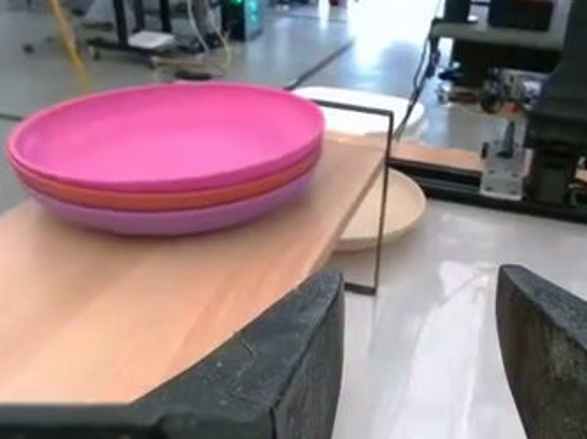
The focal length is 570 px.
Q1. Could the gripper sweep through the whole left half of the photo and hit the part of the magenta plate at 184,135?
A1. yes

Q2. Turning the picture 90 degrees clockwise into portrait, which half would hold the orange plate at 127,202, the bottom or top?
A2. top

